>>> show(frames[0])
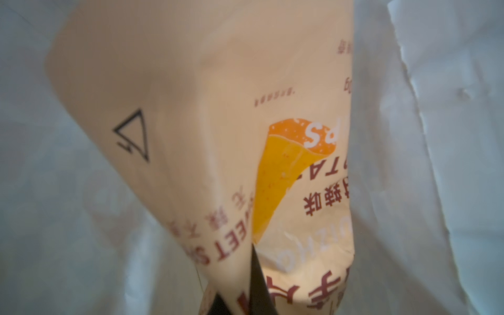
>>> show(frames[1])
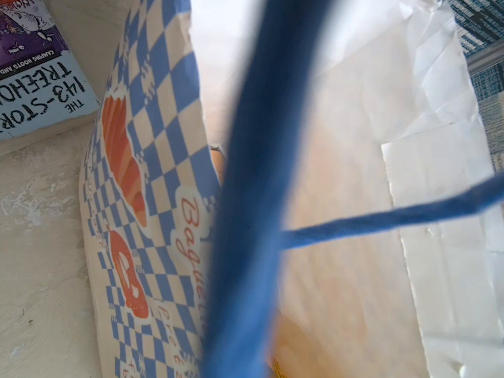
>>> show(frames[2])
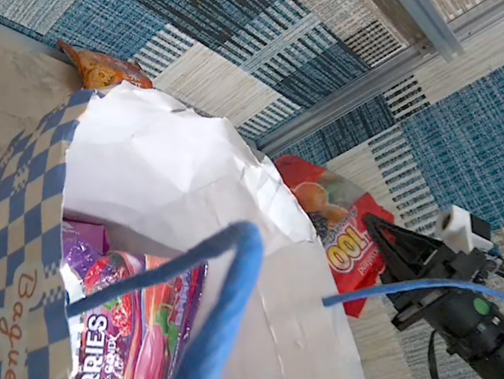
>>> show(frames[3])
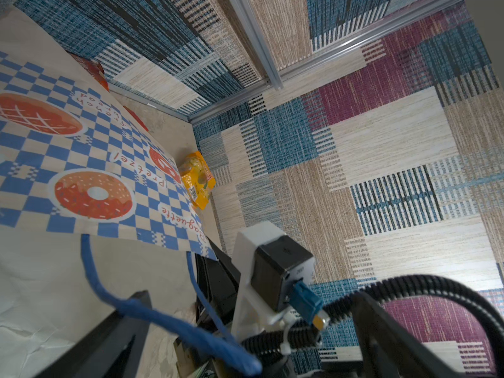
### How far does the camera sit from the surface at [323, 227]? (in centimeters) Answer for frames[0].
About 11 centimeters from the camera.

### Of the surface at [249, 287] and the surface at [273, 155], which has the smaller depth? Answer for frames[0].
That's the surface at [249, 287].

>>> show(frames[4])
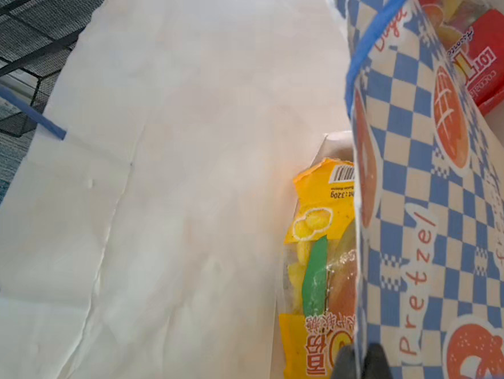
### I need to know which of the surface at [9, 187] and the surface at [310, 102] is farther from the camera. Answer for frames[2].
The surface at [310, 102] is farther.

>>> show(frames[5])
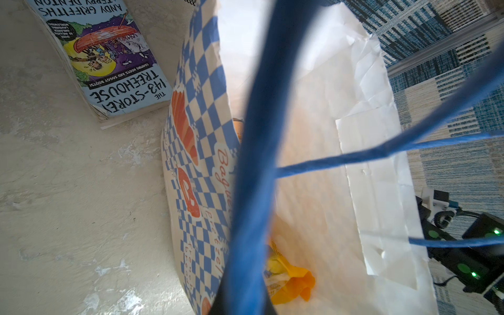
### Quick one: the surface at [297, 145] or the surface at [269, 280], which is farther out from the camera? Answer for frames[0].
The surface at [269, 280] is further away.

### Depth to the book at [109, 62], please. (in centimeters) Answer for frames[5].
28 centimeters, roughly.

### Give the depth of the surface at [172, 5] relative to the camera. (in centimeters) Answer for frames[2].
Somewhere near 69 centimeters.

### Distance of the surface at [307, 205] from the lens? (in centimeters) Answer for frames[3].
The surface at [307, 205] sits about 76 centimeters away.

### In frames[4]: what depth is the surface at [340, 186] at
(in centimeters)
Looks like 30 centimeters.

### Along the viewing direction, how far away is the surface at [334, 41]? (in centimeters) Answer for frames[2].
It's 88 centimeters away.

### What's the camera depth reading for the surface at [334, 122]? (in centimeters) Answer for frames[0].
Depth: 9 centimeters.

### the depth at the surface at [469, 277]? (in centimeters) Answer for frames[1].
Close to 24 centimeters.

